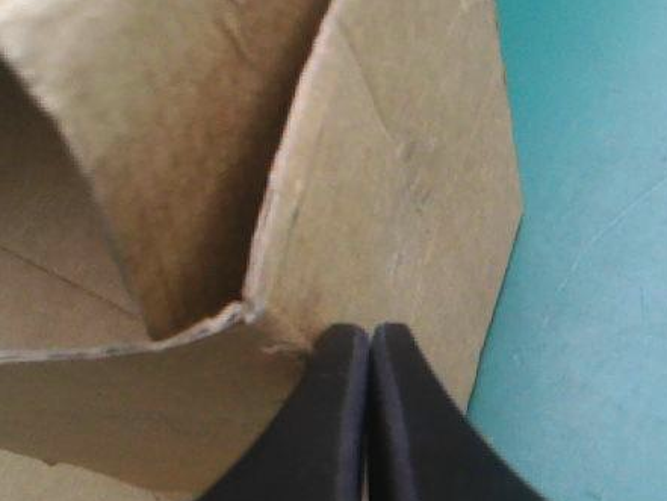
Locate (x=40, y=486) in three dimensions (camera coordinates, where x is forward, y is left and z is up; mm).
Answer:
(297, 110, -88)

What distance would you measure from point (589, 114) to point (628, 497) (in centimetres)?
14.0

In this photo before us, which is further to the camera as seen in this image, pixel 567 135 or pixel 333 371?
pixel 567 135

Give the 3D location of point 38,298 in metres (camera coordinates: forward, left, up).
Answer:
(0.318, 0.121, -0.019)

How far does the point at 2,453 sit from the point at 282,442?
0.257 metres

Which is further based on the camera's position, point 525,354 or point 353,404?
point 525,354

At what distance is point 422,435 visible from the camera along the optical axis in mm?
87

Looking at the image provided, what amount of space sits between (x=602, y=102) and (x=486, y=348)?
109 millimetres

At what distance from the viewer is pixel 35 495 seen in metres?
0.296

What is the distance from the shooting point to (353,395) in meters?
0.096

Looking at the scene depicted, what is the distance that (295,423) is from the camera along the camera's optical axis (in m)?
0.090

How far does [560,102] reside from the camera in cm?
29.6

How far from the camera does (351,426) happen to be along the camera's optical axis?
90mm

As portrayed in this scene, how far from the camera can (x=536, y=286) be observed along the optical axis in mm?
274

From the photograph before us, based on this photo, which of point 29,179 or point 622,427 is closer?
point 622,427

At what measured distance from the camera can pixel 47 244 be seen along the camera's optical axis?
32.6 cm

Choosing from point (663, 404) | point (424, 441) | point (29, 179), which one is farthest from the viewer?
point (29, 179)

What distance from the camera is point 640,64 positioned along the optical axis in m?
0.291

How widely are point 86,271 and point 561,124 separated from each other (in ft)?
0.666

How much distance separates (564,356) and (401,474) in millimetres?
199

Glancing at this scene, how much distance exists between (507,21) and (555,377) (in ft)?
0.499

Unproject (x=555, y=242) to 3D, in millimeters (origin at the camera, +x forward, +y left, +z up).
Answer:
(278, -83, 3)

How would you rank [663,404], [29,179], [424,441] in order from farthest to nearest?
[29,179], [663,404], [424,441]
